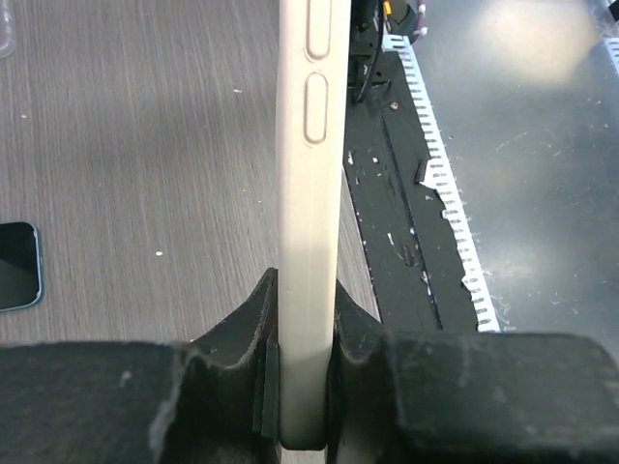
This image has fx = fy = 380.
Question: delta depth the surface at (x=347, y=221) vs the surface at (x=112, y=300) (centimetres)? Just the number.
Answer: 7.1

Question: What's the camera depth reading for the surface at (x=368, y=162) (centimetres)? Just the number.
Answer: 40.8

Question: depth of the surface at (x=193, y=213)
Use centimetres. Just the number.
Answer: 34.7

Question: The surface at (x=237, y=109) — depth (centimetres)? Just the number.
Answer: 38.7

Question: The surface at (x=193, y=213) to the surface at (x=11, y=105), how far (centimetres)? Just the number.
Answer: 18.5

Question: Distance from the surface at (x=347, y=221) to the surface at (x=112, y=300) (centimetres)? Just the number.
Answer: 22.3

